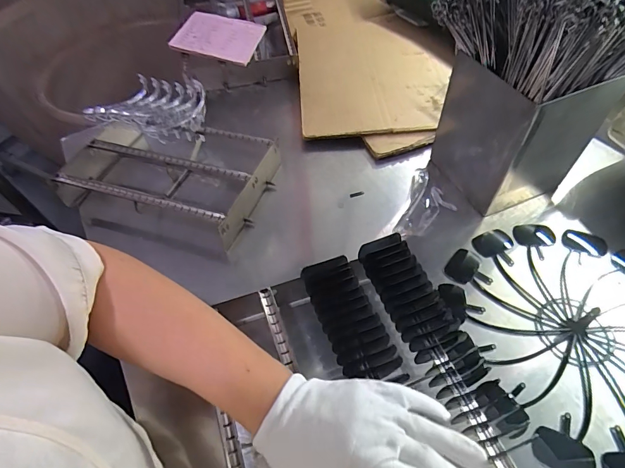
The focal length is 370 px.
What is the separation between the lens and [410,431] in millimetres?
266

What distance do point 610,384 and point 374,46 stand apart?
80.5cm

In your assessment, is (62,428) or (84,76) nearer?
(62,428)

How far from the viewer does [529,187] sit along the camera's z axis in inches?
22.50

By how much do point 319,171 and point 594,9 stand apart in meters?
0.433

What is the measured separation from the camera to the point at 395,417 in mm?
274

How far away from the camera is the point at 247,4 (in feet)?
3.087

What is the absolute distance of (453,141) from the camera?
2.137ft

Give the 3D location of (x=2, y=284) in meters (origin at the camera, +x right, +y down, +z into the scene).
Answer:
(-0.228, 0.037, 0.271)

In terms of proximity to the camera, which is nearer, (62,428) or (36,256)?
(62,428)

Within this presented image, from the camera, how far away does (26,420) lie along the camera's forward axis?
8.34 inches

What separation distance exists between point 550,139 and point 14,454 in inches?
23.78

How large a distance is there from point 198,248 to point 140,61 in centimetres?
92.5

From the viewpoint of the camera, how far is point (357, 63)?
87.3 cm

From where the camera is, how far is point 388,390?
0.299 meters

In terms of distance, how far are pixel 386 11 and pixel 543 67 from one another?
2.253 feet

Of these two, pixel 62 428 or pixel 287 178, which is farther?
pixel 287 178

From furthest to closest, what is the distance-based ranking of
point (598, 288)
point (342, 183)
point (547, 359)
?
point (342, 183)
point (598, 288)
point (547, 359)

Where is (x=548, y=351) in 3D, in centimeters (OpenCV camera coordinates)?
(28.7, 14.3, 44.8)

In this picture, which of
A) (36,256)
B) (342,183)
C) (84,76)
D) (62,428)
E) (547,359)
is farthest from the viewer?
(84,76)

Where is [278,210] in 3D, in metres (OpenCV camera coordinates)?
(-0.058, -0.039, 0.618)

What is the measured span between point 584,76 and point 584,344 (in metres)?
0.313

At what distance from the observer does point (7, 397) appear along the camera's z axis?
0.708 feet
